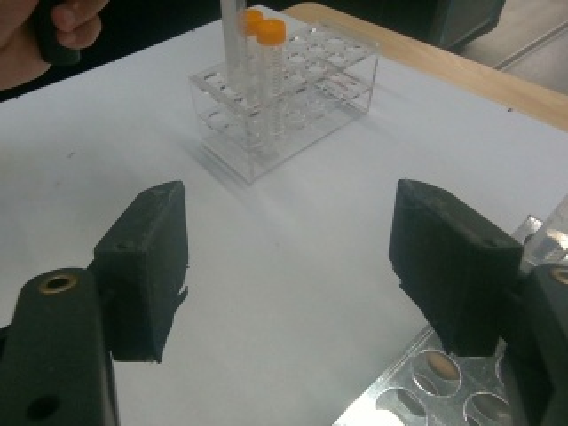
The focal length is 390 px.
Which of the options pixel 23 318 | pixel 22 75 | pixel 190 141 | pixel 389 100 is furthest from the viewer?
pixel 389 100

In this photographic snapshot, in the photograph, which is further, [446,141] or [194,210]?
[446,141]

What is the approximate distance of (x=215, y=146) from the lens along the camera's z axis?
37.2cm

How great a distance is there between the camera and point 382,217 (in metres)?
0.312

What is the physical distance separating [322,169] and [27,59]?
23.5 centimetres

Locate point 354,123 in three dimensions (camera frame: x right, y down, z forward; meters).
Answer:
(0.070, -0.090, 0.391)

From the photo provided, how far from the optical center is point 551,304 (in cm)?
6.3

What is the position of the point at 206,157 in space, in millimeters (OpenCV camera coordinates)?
(-74, -53, 364)

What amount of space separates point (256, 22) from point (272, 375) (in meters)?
0.239

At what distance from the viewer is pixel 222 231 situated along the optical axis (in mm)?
305

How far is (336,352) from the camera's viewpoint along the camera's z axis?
24.1 centimetres

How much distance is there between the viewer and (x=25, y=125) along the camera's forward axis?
403 mm

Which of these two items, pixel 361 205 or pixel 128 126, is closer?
pixel 361 205

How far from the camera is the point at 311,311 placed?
25.9 centimetres

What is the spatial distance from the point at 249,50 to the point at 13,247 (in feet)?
0.799

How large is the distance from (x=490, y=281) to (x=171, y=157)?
332 millimetres

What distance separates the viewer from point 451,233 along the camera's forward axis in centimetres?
8.0
